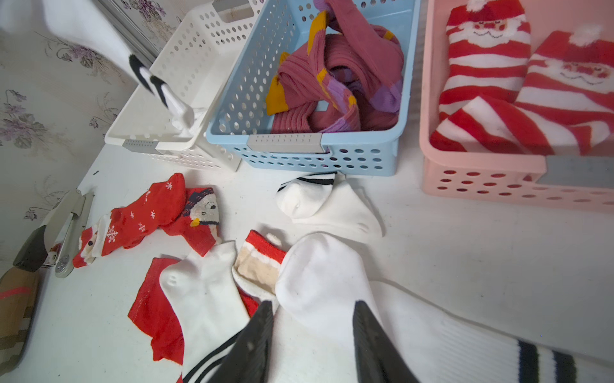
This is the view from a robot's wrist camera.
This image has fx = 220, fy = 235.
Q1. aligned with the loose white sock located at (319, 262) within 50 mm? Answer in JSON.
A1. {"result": false}

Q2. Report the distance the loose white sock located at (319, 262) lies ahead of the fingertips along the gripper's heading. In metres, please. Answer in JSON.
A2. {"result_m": 0.104}

